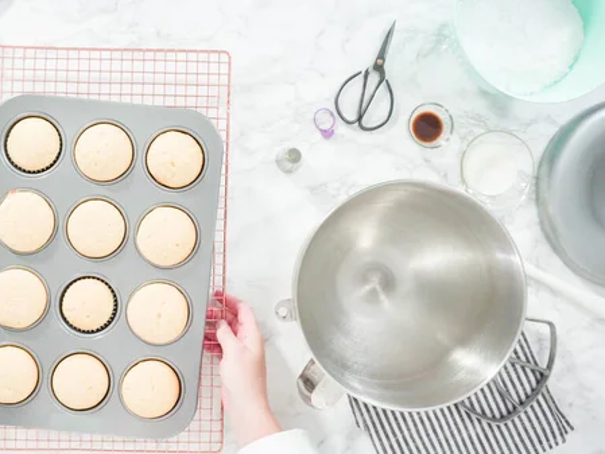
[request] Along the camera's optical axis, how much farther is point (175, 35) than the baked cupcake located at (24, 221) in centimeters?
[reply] It's 17.1cm farther away.
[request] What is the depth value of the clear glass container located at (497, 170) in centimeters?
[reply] Roughly 111.0cm from the viewpoint.
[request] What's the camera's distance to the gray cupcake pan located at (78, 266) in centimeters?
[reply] Around 98.2cm.
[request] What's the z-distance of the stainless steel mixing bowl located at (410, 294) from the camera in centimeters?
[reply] About 104.8cm.
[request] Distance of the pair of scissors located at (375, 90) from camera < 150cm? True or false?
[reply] true
